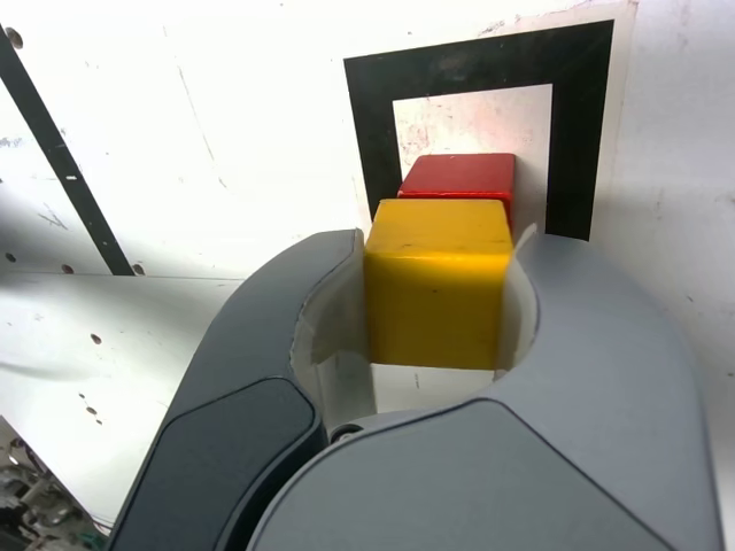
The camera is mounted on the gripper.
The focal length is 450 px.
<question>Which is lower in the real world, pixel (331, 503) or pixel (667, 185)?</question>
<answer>Pixel (667, 185).</answer>
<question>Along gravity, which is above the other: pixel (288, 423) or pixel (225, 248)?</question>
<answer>Pixel (288, 423).</answer>
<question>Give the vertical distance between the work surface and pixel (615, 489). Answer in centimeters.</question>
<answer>About 15.3 centimeters.</answer>
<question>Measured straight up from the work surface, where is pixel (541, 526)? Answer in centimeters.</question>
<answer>About 16.0 centimeters.</answer>
